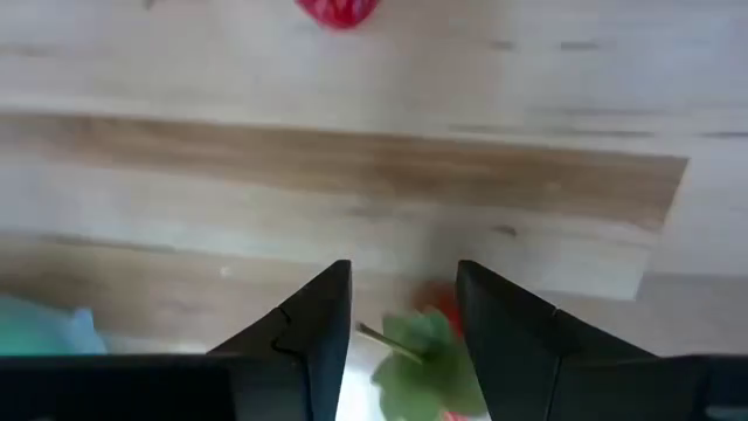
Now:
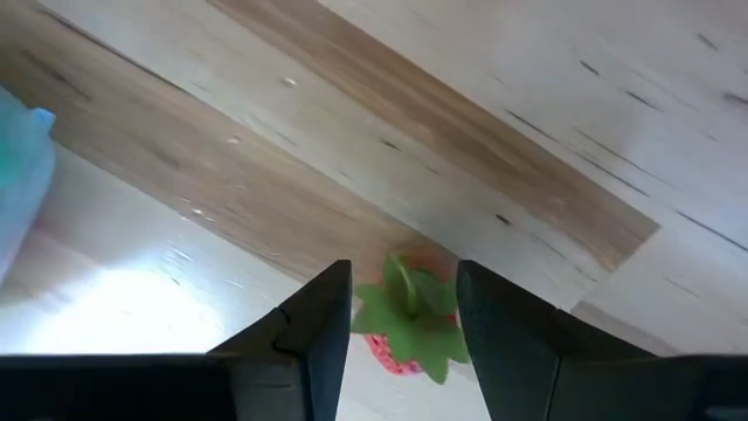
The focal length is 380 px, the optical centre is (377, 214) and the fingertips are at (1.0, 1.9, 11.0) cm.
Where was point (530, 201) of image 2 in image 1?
[525, 200]
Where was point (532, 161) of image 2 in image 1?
[503, 162]
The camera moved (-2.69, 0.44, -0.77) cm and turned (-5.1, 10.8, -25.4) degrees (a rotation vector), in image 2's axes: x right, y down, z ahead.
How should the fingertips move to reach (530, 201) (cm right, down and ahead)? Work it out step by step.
In image 1: (525, 200)
Lens distortion: small
With the camera's turn undone = (525, 200) rotated by (5.1, -10.8, 25.4) degrees = (449, 215)
Disparity in x = 449 - 530 = -81 px
Pixels from centre = 449 - 377 = 72 px
Depth = (focal length * move right - pixels from centre * move ahead) / disparity = (380 * (-2.69) - 72 * (-0.77)) / (-81) = (-1022.2 - (-55.44)) / (-81) = -966.76 / (-81) = 11.9 cm
Right of the camera = (x - centre x) * depth / focal length = (530 - 377) * 11.9 / 380 = 4.8 cm
Down from the camera = (y - centre y) * depth / focal length = (201 - 214) * 11.9 / 380 = -0.4 cm
From the fingertips = (right, down, depth) - fingertips = (4.8, -0.4, 11.9) - (1.0, 1.9, 11.0) = (3.8, -2.3, 0.9) cm
Would closing now pinch that exact spot? no
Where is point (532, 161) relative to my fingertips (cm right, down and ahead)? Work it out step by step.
In image 1: (503, 162)
Lens distortion: small
With the camera's turn undone = (503, 162) rotated by (5.1, -10.8, 25.4) degrees = (447, 173)
Disparity in x = 447 - 532 = -85 px
Pixels from centre = 447 - 377 = 70 px
Depth = (focal length * move right - pixels from centre * move ahead) / disparity = (380 * (-2.69) - 70 * (-0.77)) / (-85) = (-1022.2 - (-53.9)) / (-85) = -968.3 / (-85) = 11.4 cm
Right of the camera = (x - centre x) * depth / focal length = (532 - 377) * 11.4 / 380 = 4.7 cm
Down from the camera = (y - centre y) * depth / focal length = (161 - 214) * 11.4 / 380 = -1.6 cm
From the fingertips = (right, down, depth) - fingertips = (4.7, -1.6, 11.4) - (1.0, 1.9, 11.0) = (3.7, -3.5, 0.4) cm
Would closing now pinch that exact spot? no
